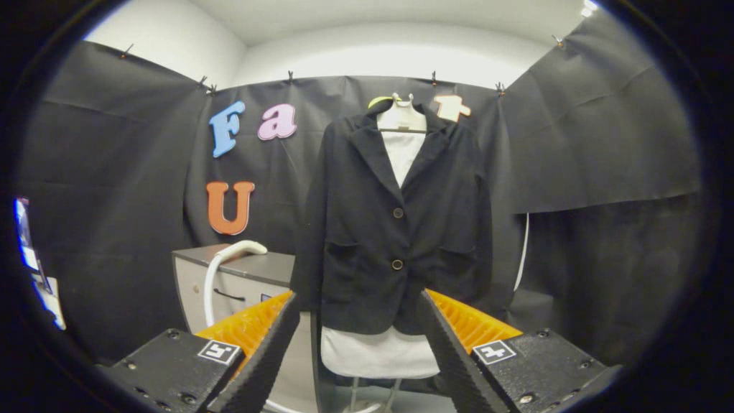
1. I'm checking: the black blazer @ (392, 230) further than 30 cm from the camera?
Yep
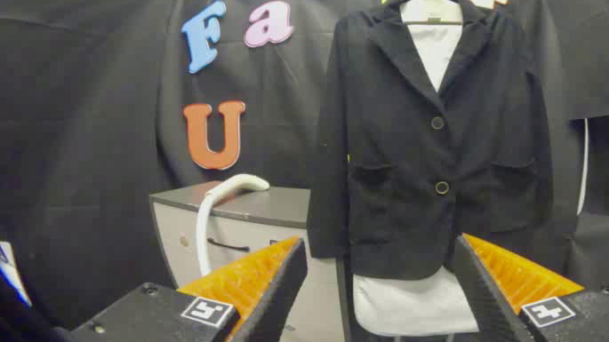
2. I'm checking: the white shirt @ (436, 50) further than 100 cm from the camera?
Nope
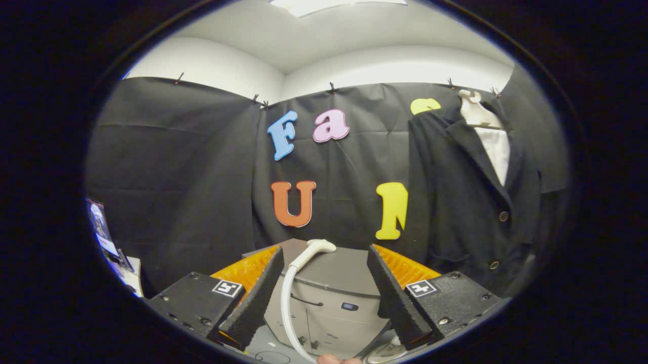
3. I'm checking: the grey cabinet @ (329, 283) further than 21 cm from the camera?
Yep
